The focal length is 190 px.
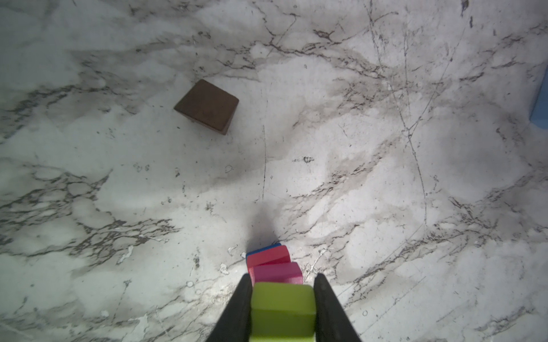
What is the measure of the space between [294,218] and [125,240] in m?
0.12

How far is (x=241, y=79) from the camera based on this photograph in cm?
14.1

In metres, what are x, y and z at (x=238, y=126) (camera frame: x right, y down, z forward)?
(-0.033, -0.034, 0.145)

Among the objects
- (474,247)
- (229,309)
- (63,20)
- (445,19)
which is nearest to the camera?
(229,309)

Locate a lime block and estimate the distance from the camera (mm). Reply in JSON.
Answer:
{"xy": [283, 305], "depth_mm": 74}

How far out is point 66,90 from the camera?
12.0 cm

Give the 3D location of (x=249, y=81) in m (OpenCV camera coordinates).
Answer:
(-0.025, -0.066, 0.143)

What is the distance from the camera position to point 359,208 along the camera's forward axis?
175 millimetres

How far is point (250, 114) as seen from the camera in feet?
0.48

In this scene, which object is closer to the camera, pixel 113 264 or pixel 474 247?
pixel 113 264

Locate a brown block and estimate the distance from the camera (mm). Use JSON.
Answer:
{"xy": [207, 105], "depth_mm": 123}

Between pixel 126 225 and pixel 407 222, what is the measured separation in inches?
9.39

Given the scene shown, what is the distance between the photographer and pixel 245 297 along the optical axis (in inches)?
3.00

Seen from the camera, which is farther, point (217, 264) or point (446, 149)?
point (446, 149)

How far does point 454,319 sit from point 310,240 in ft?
0.67

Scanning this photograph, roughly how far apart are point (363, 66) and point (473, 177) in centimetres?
16.3

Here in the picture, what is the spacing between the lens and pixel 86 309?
13.5cm

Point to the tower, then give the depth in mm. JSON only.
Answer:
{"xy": [275, 271], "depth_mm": 122}

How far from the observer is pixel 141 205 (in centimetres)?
13.6

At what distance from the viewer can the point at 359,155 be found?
0.554 ft
